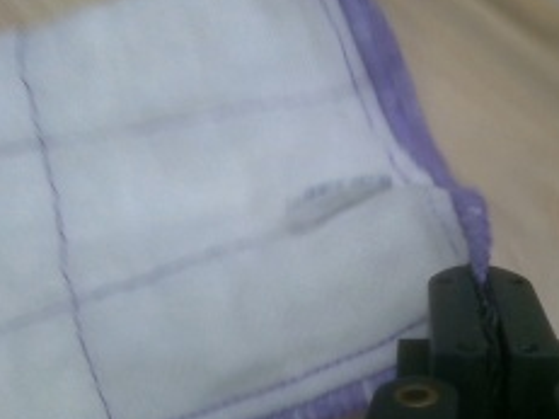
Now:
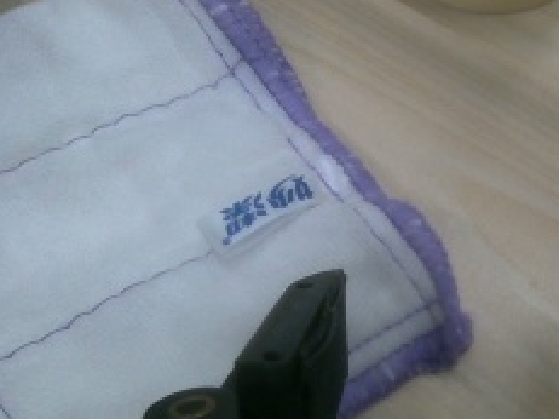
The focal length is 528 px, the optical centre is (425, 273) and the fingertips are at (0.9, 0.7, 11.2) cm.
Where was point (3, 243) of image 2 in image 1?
[118, 192]
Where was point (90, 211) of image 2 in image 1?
[199, 178]
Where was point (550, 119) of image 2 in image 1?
out of view
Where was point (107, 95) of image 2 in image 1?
[240, 81]
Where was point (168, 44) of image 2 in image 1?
[305, 46]
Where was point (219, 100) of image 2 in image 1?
[335, 103]
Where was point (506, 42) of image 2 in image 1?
out of view
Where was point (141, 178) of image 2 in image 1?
[250, 157]
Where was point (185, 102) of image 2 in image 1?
[305, 99]
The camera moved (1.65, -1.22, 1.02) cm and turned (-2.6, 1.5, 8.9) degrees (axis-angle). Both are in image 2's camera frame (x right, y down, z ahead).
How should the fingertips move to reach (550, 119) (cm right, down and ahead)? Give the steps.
Same point in image 1: out of view, so can't triangulate
Depth by eye ≈ 14.0 cm
Right of the camera = (x - centre x) · depth / focal length = (550 - 425) · 14.0 / 528 = 3.3 cm
Down from the camera = (y - centre y) · depth / focal length = (119 - 273) · 14.0 / 528 = -4.1 cm
From the fingertips = (right, down, depth) - fingertips = (3.3, -4.1, 14.0) - (0.9, 0.7, 11.2) = (2.4, -4.8, 2.8) cm
Between the fingers? no
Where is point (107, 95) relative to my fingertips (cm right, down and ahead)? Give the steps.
Same point in image 1: (240, 81)
Lens distortion: small
Without the rotation = (240, 81) rotated by (2.6, -1.5, -8.9) degrees = (191, 84)
Parallax in x = 191 - 107 = 84 px
Pixels from centre = 191 - 425 = -234 px
Depth = (focal length · move right - pixels from centre · move ahead) / parallax = (528 · 1.65 - (-234) · 1.02) / 84 = (871.2 - (-238.68)) / 84 = 1109.88 / 84 = 13.2 cm
Right of the camera = (x - centre x) · depth / focal length = (107 - 425) · 13.2 / 528 = -7.9 cm
Down from the camera = (y - centre y) · depth / focal length = (95 - 273) · 13.2 / 528 = -4.5 cm
From the fingertips = (right, down, depth) - fingertips = (-7.9, -4.5, 13.2) - (0.9, 0.7, 11.2) = (-8.8, -5.2, 2.0) cm
Between the fingers? no
